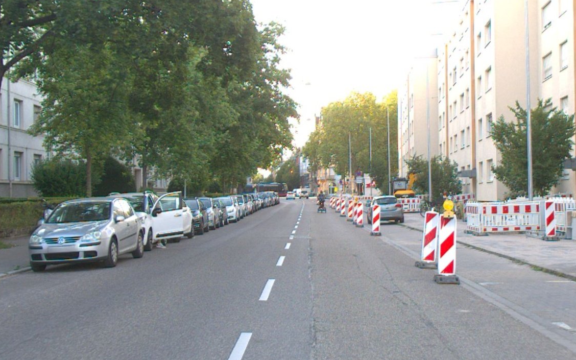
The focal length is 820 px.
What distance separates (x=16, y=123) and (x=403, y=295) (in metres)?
42.9

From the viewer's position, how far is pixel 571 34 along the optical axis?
135 ft

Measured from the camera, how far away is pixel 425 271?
16.9 m

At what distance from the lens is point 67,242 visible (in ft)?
56.7

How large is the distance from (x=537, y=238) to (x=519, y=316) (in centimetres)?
1654

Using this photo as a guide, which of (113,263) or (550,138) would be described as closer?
(113,263)

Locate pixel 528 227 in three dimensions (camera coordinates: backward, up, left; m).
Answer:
(-29.15, -1.63, -8.63)

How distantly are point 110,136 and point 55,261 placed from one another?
72.2 ft

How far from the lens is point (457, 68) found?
67971 millimetres

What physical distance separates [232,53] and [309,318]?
14.5m

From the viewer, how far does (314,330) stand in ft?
31.4

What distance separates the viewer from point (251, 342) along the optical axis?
28.5ft

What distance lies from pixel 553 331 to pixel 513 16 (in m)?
42.5

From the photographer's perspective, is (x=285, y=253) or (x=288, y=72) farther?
(x=288, y=72)

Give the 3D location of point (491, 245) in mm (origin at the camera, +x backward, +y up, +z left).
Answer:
(-23266, -1799, -5819)

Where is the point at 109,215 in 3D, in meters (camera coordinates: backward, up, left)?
(-18.55, -0.75, 3.95)

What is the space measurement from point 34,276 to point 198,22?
25.3 feet

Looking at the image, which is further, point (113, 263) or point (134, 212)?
point (134, 212)

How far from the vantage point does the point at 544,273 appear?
16.0 meters

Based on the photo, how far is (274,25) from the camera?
71314mm

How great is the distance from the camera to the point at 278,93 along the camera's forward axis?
7358cm

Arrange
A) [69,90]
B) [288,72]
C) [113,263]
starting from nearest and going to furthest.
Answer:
[113,263] → [69,90] → [288,72]

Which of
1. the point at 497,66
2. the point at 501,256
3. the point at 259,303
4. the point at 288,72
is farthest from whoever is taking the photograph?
the point at 288,72
